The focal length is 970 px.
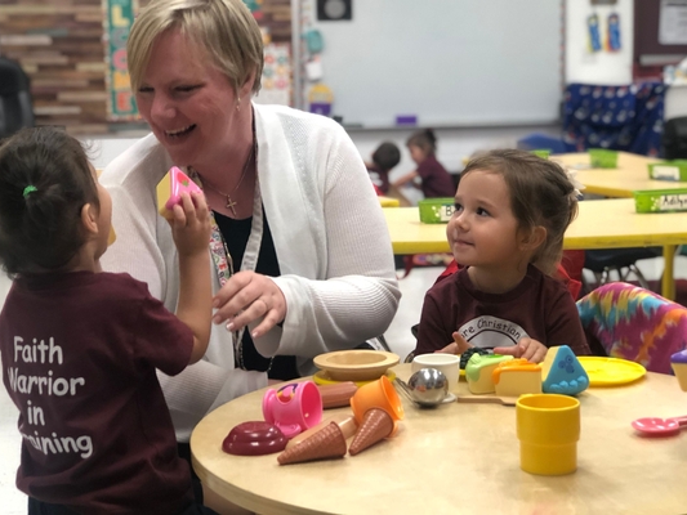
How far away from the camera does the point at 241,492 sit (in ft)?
3.66

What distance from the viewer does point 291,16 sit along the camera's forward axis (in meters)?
7.58

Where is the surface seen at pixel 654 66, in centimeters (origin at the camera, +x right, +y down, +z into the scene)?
(262, -162, 823)

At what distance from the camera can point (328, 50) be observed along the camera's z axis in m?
7.65

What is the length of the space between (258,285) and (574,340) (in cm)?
62

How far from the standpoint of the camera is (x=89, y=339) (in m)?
1.30

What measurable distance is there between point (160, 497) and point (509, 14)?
23.2ft

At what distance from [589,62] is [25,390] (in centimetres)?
748

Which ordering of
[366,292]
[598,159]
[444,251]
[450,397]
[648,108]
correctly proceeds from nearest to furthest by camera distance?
[450,397] → [366,292] → [444,251] → [598,159] → [648,108]

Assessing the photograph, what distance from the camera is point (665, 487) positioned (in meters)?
1.08

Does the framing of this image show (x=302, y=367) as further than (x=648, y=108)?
No

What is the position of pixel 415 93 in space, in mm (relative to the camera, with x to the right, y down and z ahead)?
(577, -1314, 7786)

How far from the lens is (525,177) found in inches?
75.2

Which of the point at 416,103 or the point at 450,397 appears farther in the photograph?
the point at 416,103

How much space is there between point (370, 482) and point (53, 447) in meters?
0.47

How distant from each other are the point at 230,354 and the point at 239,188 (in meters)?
0.34

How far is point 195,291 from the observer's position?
1470mm

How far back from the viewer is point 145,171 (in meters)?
1.79

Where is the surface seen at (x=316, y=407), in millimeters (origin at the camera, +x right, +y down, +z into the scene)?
(-37, 206, 1333)

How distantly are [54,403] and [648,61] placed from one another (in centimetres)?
774

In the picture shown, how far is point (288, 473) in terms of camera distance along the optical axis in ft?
3.81

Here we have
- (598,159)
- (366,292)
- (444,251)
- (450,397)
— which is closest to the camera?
(450,397)

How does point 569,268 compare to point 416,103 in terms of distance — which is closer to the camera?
point 569,268
